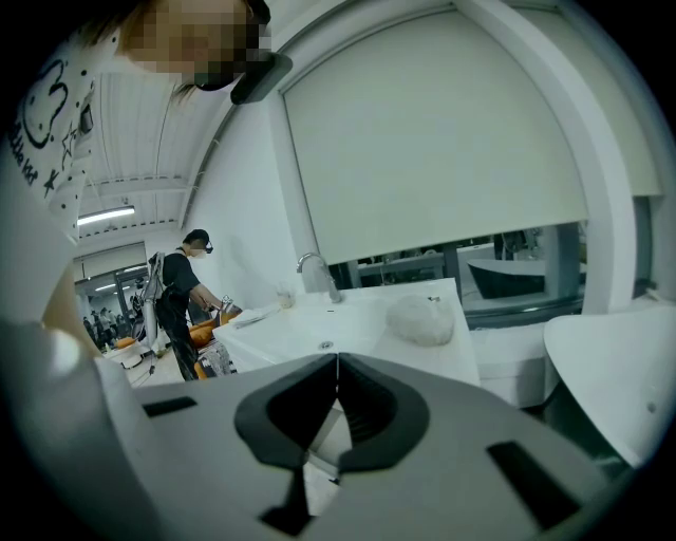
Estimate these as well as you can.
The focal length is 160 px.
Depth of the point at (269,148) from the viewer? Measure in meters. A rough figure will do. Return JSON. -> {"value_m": 0.85}
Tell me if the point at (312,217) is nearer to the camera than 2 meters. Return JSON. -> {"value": true}
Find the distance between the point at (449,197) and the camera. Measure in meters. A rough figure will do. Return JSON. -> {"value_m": 0.60}
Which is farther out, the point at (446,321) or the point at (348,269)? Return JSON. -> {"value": "point at (348,269)"}
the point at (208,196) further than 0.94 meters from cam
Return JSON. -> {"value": true}
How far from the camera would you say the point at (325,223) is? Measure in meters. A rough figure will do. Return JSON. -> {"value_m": 0.98}
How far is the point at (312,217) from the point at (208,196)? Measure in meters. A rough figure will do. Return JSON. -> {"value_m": 1.66}
